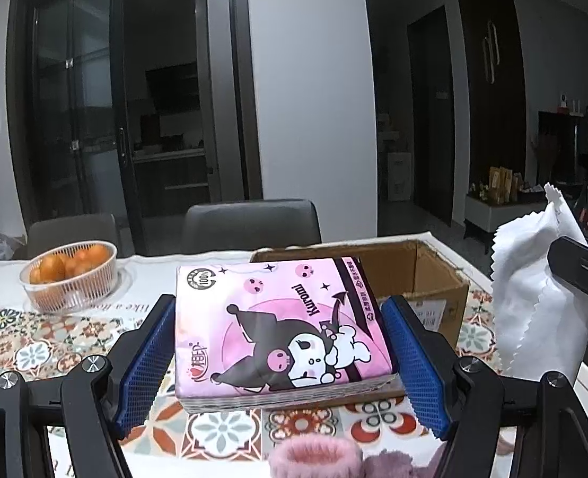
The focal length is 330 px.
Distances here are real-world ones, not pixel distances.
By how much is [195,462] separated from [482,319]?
46.5 cm

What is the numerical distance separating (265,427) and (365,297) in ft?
0.98

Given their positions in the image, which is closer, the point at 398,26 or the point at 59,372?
the point at 59,372

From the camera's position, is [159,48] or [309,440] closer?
[309,440]

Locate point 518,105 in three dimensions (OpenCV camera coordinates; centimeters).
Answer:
(197.1, -110.9, 216.8)

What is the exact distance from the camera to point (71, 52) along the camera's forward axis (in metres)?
1.32

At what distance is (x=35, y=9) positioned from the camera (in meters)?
1.15

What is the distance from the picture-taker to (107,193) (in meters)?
1.65

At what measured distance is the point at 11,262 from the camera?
775 mm

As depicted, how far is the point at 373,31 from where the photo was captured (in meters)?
3.20

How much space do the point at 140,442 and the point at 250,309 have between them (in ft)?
1.08

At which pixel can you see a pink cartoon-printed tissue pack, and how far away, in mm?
[275, 331], 97 mm

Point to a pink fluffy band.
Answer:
(315,472)

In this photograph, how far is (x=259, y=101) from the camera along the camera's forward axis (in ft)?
4.69

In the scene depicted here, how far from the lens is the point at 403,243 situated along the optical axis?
43.2 cm

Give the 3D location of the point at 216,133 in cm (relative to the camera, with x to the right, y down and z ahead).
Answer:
(-41.6, -55.8, 164.5)

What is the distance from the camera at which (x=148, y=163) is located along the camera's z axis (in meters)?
3.25

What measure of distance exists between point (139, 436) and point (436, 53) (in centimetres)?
335.0

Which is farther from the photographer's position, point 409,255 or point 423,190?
point 423,190
